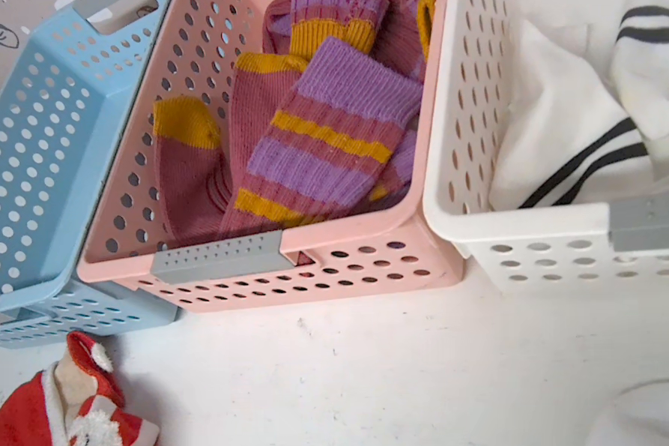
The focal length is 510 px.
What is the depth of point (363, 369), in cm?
27.2
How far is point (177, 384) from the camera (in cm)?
33.0
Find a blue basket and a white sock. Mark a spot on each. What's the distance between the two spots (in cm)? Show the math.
Blue basket: pixel (2, 206), depth ≈ 44.0 cm
White sock: pixel (571, 150), depth ≈ 24.7 cm
Difference in the image plane ≈ 42.3 cm
Depth difference = 44.0 - 24.7 = 19.3 cm
Total distance = √(difference in the image plane² + depth difference²) = √(42.3² + 19.3²) = 46.5 cm
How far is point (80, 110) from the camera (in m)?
0.514
